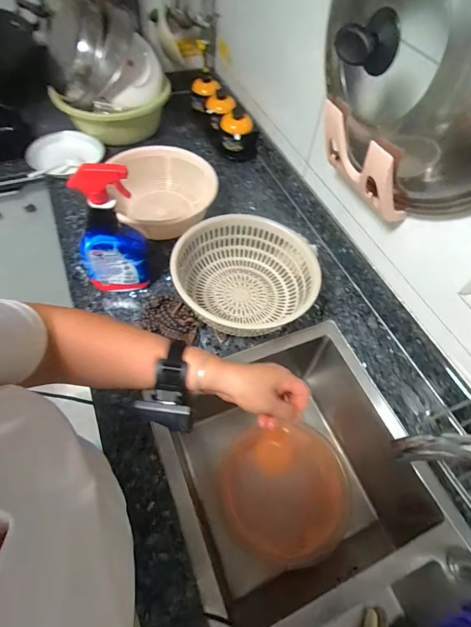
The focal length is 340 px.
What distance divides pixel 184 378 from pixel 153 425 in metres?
0.246

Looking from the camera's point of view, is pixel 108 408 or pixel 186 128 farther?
pixel 186 128

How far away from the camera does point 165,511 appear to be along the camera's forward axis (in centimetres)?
52.8

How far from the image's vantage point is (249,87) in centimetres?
140.0

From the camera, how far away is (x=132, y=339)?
393 mm

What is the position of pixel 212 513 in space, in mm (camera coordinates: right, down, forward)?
(-45, 397, 684)

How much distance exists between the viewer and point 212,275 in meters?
0.766

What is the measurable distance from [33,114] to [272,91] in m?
0.908

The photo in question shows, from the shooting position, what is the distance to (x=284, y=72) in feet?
4.382

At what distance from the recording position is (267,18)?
1.083 m

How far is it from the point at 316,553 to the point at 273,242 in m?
0.608

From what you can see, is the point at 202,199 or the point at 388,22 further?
the point at 202,199

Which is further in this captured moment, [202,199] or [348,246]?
[202,199]

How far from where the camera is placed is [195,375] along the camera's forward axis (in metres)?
0.395

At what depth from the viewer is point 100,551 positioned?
0.283 metres

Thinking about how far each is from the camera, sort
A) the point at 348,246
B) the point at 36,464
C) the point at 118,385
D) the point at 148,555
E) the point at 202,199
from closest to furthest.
the point at 36,464 → the point at 118,385 → the point at 148,555 → the point at 348,246 → the point at 202,199

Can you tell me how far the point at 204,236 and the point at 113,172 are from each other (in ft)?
0.858

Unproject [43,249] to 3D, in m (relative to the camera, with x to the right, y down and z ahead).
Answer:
(-0.633, -0.211, 1.134)

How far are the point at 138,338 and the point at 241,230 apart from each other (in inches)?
17.52

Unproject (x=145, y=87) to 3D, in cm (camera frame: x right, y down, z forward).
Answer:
(-23.7, -60.0, 91.3)

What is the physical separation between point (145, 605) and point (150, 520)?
98 mm

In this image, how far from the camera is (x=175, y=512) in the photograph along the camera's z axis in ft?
1.732

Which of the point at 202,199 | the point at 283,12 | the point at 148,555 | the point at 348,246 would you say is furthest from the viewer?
the point at 283,12
